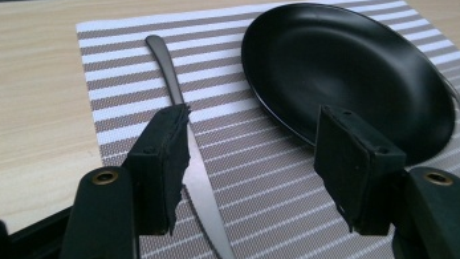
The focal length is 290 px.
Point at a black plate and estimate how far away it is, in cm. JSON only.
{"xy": [324, 56], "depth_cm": 30.9}
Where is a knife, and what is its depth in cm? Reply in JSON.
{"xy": [196, 182], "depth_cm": 21.4}
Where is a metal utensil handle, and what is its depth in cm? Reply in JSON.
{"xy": [154, 40], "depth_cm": 28.5}
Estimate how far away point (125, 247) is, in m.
0.051
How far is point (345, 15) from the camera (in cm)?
33.2
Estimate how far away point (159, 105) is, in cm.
25.0
